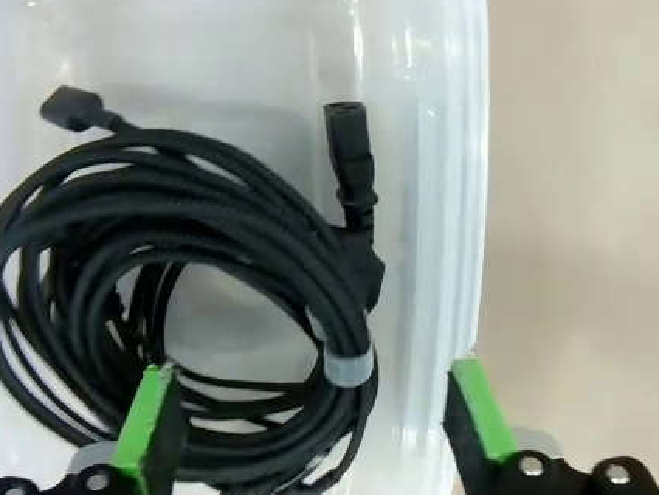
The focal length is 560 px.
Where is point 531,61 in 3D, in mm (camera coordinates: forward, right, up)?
(246, 96, 88)

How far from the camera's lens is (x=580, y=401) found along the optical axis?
1.000 feet

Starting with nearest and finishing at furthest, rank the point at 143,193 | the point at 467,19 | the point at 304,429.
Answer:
the point at 467,19, the point at 143,193, the point at 304,429

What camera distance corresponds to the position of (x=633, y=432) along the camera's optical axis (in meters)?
0.314

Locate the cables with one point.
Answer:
[183, 290]

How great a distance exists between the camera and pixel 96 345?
0.650 feet

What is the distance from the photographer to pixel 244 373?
0.946 feet

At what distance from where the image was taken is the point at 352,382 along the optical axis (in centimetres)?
18.8

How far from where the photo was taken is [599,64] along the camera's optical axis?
0.808 ft

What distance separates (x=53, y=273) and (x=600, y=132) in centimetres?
25.8

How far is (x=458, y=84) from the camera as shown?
0.147 m

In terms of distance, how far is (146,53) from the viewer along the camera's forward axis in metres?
0.236

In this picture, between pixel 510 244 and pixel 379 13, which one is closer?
pixel 379 13

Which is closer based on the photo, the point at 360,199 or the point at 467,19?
the point at 467,19

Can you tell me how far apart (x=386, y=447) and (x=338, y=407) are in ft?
0.406

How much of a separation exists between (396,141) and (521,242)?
85mm

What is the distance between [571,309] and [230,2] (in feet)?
0.761

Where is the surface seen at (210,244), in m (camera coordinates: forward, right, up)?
(0.181, -0.039, 0.001)
